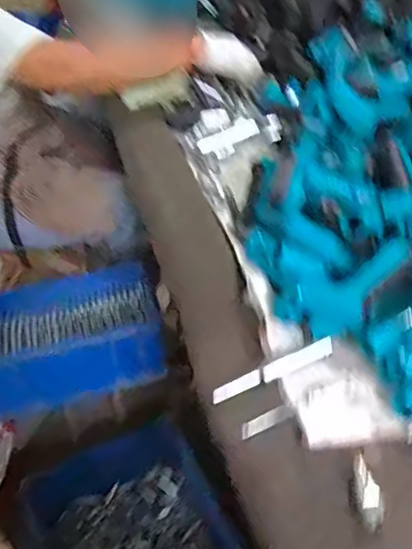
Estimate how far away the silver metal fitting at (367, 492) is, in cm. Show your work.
Opposite edges: (357, 451), (374, 532)
Actual size ≈ 7.2 cm
Apparent size = √((374 - 357)² + (532 - 451)²) = 83 px
Focal length ≈ 530 px
Depth = focal length · actual size / apparent size = 530 · 7.2 / 83 = 46.0 cm
